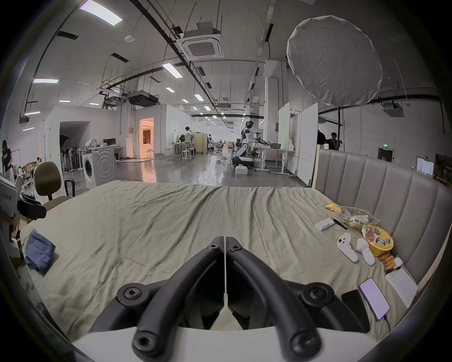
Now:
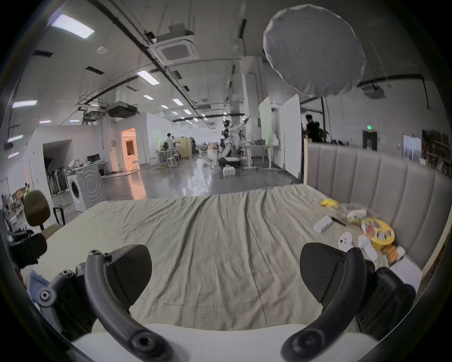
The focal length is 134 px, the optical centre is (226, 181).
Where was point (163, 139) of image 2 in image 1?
[180, 131]
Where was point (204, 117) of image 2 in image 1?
[223, 115]
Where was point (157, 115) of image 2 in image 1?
[177, 108]
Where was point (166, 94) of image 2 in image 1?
[188, 88]
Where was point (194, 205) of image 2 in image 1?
[204, 192]
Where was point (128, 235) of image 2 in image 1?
[137, 209]
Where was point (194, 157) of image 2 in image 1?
[209, 153]
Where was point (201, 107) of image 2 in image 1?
[222, 105]
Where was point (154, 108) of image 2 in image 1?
[175, 101]
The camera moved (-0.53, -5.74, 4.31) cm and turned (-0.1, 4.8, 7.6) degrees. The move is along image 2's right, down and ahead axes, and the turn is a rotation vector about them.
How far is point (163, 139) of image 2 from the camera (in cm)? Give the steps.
Match in image 1: (180, 131)
Lens distortion: too large to triangulate
Depth: about 687.0 cm
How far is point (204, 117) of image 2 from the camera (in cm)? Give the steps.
Match in image 1: (223, 115)
Lens distortion: too large to triangulate
Depth: about 664.1 cm
